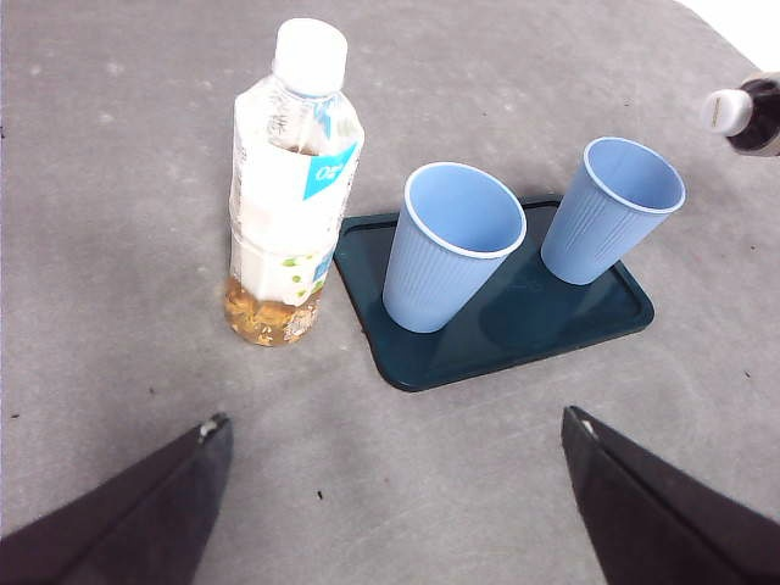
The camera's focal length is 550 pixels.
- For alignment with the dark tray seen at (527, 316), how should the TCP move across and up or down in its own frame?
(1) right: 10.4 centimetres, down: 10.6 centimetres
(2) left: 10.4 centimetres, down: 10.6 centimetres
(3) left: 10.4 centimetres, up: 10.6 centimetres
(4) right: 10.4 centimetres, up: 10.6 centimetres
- 1
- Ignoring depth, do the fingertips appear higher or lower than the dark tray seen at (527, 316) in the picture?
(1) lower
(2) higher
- 1
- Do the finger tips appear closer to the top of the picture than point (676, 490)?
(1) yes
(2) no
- 1
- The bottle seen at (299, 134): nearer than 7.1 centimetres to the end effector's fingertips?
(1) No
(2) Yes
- 1
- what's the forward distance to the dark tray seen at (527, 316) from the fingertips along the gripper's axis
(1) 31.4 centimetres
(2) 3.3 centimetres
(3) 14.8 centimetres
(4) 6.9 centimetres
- 1
